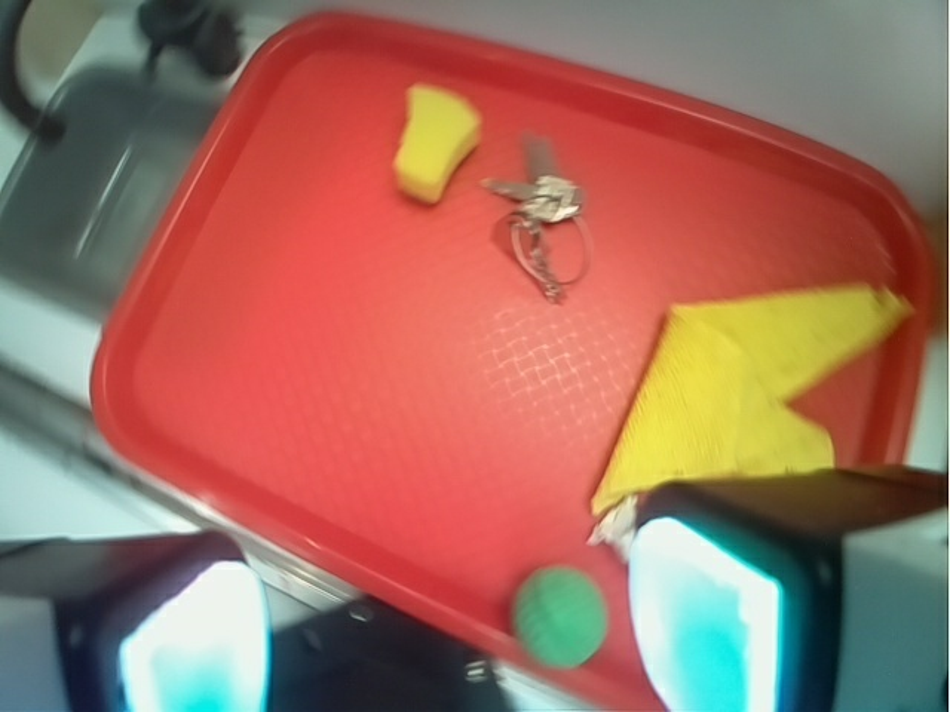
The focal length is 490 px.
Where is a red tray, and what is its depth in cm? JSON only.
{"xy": [331, 359], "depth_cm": 25.9}
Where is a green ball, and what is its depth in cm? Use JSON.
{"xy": [558, 604], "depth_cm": 19.4}
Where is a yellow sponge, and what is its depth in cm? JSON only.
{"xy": [443, 126], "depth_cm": 24.5}
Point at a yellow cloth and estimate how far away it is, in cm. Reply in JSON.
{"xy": [710, 416], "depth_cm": 21.3}
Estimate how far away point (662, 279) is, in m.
0.247
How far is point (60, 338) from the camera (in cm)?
28.2
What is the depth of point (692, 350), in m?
0.220
